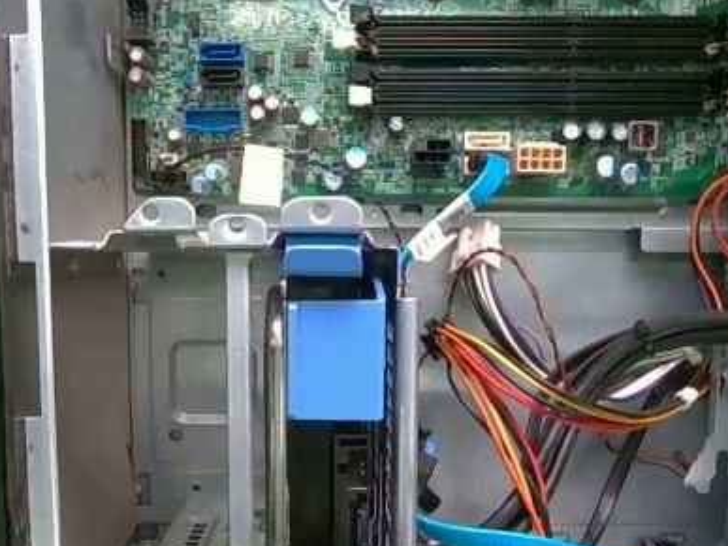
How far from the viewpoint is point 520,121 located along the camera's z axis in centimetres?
30.1

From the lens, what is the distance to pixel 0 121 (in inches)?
5.61

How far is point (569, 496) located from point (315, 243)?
214mm

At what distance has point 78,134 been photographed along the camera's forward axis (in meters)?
0.240

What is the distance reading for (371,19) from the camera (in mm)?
289

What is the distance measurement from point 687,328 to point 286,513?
0.525ft

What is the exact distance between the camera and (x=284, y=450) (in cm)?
16.6

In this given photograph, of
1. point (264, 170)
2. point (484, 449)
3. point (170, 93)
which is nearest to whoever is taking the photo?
point (264, 170)

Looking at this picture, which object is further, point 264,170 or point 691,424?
point 691,424

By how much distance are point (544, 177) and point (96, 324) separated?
18.1 centimetres

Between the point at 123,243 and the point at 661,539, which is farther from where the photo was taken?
the point at 661,539

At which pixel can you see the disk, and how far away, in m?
(335, 369), 0.161 m

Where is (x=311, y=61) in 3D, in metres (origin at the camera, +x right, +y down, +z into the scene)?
(-0.021, -0.082, 0.298)

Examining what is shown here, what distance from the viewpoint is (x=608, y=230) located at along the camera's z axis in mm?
316

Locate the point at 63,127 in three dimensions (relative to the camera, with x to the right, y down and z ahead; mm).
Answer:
(-93, -45, 227)

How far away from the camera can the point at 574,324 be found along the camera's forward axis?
1.042 feet

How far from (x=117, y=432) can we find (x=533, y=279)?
0.180 m

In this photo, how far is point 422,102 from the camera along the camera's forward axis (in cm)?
29.7
